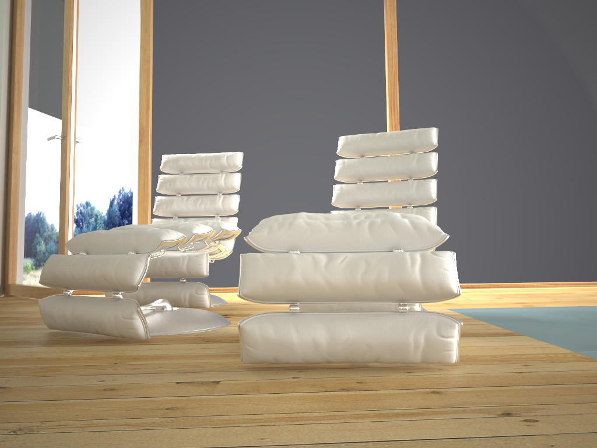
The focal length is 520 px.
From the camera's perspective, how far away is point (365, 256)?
4.36 ft

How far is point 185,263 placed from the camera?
260cm

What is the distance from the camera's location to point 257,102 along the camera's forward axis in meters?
3.93

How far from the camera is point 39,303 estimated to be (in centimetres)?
197

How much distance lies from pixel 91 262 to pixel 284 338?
89 cm

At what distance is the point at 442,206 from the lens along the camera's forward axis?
3.95 metres

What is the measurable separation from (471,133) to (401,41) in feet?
2.93

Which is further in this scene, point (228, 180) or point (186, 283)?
point (228, 180)

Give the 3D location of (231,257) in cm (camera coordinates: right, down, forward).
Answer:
(-50, 36, 382)

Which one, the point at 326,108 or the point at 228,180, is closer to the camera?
the point at 228,180

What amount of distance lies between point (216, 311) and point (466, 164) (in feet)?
7.72

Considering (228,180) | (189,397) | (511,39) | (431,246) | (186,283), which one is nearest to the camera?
(189,397)

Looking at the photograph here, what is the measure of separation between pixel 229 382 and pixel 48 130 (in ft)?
9.02

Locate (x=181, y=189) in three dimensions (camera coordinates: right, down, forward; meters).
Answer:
(-0.77, -0.13, 3.41)

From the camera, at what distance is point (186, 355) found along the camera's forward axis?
5.02 feet

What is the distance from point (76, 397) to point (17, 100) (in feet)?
10.7

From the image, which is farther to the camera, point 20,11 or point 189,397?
point 20,11

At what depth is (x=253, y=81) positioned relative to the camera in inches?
155

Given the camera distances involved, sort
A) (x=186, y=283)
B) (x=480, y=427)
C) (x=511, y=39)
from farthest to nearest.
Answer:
(x=511, y=39), (x=186, y=283), (x=480, y=427)

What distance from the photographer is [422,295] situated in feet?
4.28

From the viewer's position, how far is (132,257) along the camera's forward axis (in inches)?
69.0

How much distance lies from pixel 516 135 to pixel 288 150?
5.84 ft

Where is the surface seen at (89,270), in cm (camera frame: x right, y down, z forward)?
(-74, 22, 182)
